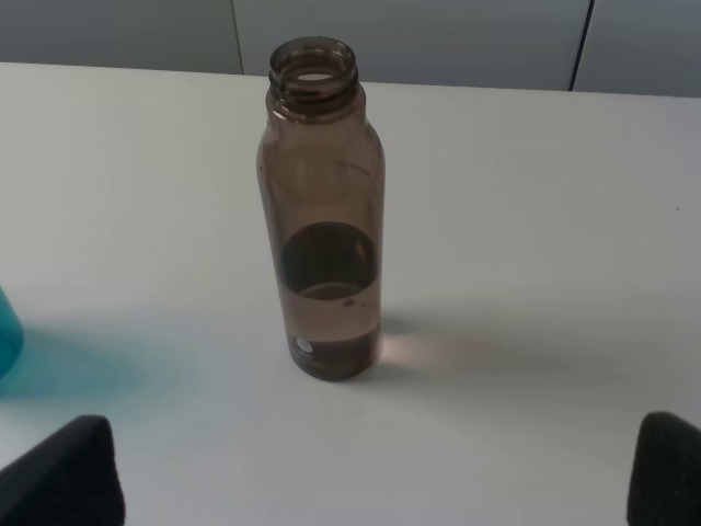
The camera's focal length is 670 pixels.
Q1. Could you tell me the width of the bottle at (320, 150)?
1: 38 mm
2: 63 mm
A1. 2

